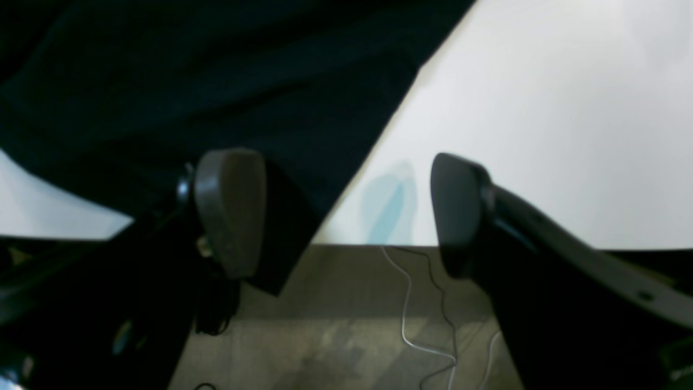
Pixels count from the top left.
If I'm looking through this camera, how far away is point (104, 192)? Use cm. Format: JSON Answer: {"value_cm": 11.0}
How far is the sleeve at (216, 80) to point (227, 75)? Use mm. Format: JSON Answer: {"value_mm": 4}
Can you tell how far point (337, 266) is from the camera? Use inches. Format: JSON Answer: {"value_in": 37.2}
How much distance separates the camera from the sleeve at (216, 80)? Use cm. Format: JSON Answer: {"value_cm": 11.3}
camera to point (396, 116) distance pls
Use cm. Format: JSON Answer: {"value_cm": 11.9}
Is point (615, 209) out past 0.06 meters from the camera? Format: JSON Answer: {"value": true}
